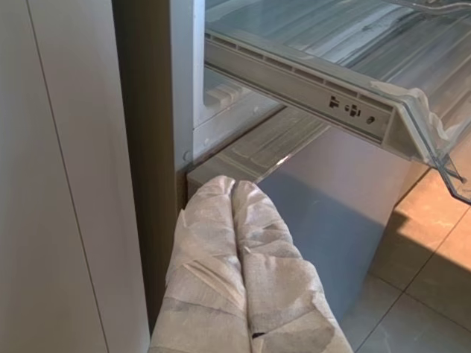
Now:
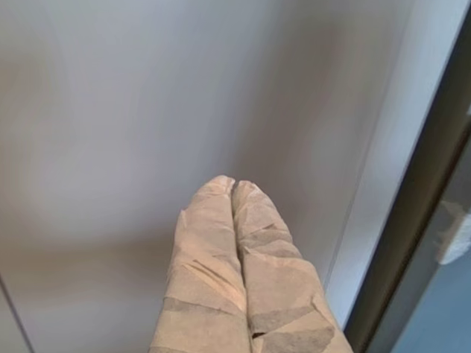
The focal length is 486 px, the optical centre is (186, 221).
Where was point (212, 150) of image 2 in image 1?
[22, 284]
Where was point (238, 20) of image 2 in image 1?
[4, 129]
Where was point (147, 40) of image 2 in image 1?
out of view
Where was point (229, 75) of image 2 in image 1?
[16, 196]
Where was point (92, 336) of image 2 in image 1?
out of view
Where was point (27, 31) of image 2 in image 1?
out of view
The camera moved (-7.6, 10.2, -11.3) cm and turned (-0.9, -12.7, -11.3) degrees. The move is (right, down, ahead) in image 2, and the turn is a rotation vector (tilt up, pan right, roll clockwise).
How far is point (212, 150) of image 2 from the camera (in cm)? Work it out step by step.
Same point in image 1: (22, 284)
Lens distortion: small
Corrected for the turn = (22, 284) rotated by (0.9, 12.7, 11.3) degrees = (127, 252)
Parallax in y = 252 − 150 = 102 px
Pixels from centre = 252 − 221 = 31 px
Depth = (focal length × move down − pixels from centre × move ahead) / parallax = (486 × 10.2 − 31 × (-11.3)) / 102 = (4957.2 − (-350.3)) / 102 = 5307.5 / 102 = 52.0 cm
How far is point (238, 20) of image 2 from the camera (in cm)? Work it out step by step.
Same point in image 1: (4, 129)
Lens distortion: small
Corrected for the turn = (4, 129) rotated by (0.9, 12.7, 11.3) degrees = (139, 104)
Parallax in x = 139 − 238 = -99 px
Pixels from centre = 139 − 186 = -47 px
Depth = (focal length × move right − pixels from centre × move ahead) / parallax = (486 × (-7.6) − (-47) × (-11.3)) / (-99) = (-3693.6 − 531.1) / (-99) = -4224.7 / (-99) = 42.7 cm
